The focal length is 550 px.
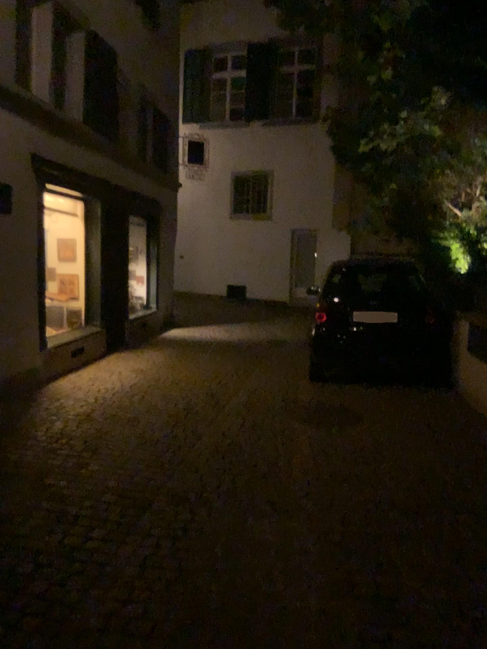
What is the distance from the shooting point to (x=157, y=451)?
427 centimetres

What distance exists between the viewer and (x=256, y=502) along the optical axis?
3412mm

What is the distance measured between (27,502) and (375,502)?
2.13 m

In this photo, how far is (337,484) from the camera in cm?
371

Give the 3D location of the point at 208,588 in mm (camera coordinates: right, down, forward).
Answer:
(-157, 1236, 2502)

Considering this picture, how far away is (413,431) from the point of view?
4695mm

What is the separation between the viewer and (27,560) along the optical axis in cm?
269

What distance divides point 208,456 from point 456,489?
178 cm

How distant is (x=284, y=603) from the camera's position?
2.41m

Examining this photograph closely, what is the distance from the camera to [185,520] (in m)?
3.18

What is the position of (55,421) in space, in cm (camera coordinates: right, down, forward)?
(-160, 89, 472)

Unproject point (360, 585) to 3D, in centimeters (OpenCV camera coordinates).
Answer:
(54, 124, 254)

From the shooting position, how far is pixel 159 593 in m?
2.47

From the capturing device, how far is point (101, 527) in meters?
3.05
